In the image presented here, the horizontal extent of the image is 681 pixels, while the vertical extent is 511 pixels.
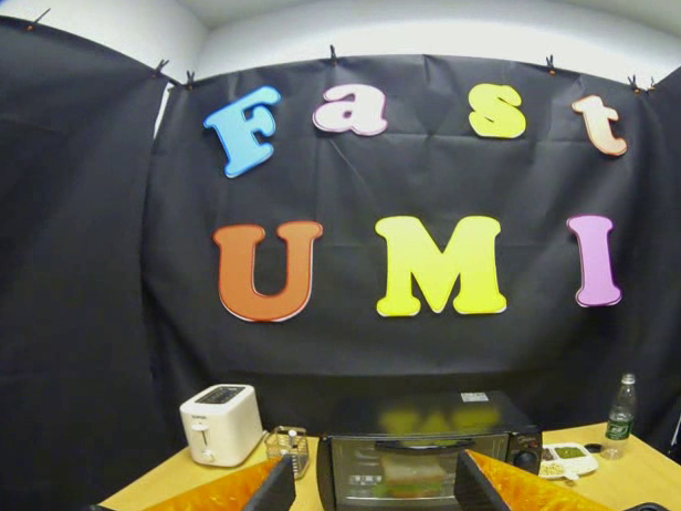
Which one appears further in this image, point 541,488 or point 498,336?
point 498,336

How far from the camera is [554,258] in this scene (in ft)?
2.634

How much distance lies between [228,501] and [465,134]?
3.407 feet

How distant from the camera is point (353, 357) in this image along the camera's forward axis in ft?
2.729

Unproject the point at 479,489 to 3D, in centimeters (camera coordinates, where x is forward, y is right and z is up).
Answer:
(9.1, 4.8, -9.3)

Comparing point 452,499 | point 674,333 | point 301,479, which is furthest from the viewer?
point 674,333

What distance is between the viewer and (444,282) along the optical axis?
2.783 feet

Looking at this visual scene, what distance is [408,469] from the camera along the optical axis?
405 millimetres

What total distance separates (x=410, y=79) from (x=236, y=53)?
705 mm

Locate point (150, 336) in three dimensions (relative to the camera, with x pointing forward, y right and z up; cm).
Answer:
(91.7, -57.2, -24.8)

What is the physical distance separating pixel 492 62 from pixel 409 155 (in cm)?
54.7

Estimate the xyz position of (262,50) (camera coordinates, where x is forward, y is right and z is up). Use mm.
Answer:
(1111, -319, 899)

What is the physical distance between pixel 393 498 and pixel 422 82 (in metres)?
1.175

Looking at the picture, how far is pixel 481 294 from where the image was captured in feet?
2.714

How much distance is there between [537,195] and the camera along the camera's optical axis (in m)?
0.852

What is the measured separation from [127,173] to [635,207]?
1.522 meters

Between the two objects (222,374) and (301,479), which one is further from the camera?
(222,374)

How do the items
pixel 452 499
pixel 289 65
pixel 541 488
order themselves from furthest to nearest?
pixel 289 65 → pixel 452 499 → pixel 541 488

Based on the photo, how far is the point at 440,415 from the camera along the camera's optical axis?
0.487m

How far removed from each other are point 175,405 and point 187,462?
0.344 meters

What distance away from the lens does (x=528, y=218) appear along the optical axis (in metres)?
0.848

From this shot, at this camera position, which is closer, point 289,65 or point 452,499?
point 452,499

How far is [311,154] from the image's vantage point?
949 mm
